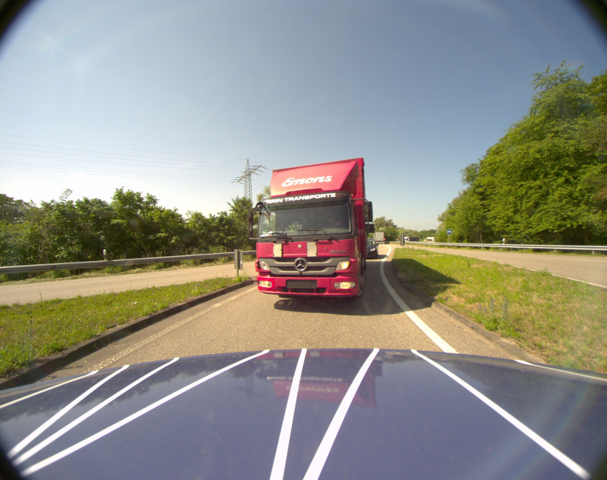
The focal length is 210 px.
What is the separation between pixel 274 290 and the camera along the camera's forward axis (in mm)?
4405

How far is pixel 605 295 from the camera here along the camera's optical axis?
4.82 m

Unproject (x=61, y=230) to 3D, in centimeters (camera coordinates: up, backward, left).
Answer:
(91, -1598, 1823)

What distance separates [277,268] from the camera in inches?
173

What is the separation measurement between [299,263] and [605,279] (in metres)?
10.7

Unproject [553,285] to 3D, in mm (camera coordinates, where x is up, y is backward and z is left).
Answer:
(-1175, -5798, -6782)

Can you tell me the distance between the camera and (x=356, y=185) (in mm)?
5043

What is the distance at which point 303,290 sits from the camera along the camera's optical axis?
4161 mm

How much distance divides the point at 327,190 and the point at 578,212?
2711cm

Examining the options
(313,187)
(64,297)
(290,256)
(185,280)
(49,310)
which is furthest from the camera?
(185,280)

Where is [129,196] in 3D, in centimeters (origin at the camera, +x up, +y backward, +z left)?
(338, -1572, 1290)

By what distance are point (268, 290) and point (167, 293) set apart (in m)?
3.90

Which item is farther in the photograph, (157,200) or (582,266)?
(157,200)

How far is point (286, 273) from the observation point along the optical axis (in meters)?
4.32

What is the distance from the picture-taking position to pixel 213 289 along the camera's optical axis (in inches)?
267

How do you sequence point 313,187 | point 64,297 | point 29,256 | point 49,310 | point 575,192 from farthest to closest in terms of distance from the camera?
point 575,192 > point 29,256 > point 64,297 > point 49,310 > point 313,187

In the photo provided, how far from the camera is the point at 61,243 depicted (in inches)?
608

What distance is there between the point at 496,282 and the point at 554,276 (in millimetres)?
3575

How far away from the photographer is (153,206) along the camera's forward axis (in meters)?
16.9

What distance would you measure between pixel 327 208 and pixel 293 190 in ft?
3.51

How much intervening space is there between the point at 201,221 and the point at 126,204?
5567 millimetres

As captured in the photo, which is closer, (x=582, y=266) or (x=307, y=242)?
(x=307, y=242)

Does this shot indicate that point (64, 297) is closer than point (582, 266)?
Yes
